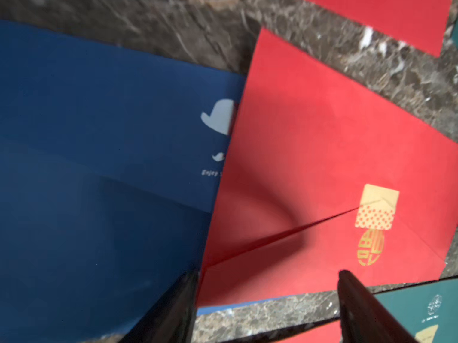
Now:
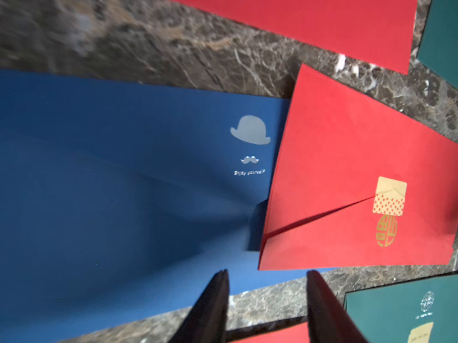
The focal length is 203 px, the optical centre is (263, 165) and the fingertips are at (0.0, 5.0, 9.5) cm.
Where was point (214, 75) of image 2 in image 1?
[215, 43]
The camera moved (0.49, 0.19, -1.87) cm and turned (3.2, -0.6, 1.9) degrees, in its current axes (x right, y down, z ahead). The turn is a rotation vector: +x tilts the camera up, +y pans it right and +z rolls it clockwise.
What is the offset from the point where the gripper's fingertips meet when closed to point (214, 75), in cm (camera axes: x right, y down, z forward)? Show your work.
In image 1: (215, 43)
Lens distortion: small
Corrected for the turn = (215, 43) rotated by (-3.2, 0.6, -1.9) degrees = (215, 60)
Disparity in y = 60 − 75 = -15 px
Pixels from centre = 60 − 165 = -105 px
Depth = (focal length × move down − pixels from centre × move ahead) / disparity = (203 × 0.19 − (-105) × (-1.87)) / (-15) = (38.57 − 196.35) / (-15) = -157.78 / (-15) = 10.5 cm
Right of the camera ≈ -2.5 cm
Down from the camera ≈ -4.3 cm
Offset = (right, down, depth) − fingertips = (-2.5, -4.3, 10.5) − (0.0, 5.0, 9.5) = (-2.5, -9.3, 1.0) cm
Would closing now pinch that exact spot? no
